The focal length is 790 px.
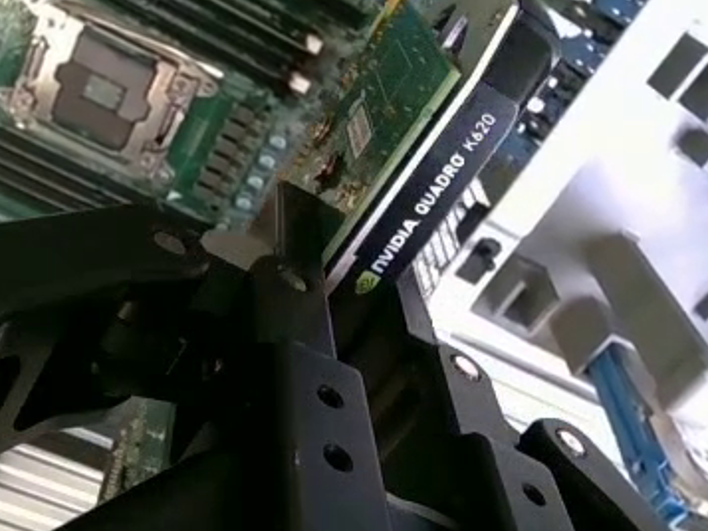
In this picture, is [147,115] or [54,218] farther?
[147,115]

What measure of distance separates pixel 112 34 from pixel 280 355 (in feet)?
1.09

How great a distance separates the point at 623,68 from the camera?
10.06 inches

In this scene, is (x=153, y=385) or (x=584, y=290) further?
(x=584, y=290)

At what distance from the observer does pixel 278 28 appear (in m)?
0.39

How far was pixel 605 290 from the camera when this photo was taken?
464 mm

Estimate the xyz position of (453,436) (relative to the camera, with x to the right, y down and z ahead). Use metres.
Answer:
(0.013, 0.022, 0.103)

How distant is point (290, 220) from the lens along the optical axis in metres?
0.14

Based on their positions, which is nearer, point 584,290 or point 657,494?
point 657,494

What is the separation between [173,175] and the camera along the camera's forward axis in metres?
0.42

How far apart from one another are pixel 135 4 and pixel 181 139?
7.2 centimetres

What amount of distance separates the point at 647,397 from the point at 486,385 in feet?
1.19

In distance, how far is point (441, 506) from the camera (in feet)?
0.32

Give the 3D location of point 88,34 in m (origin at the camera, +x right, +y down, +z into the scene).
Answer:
(-0.132, -0.114, 0.381)

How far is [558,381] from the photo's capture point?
1.774ft

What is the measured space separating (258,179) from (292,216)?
11.34 inches

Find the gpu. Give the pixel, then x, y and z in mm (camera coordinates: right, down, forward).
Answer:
[435, 183], at (13, -13, 127)

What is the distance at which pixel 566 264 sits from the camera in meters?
0.49
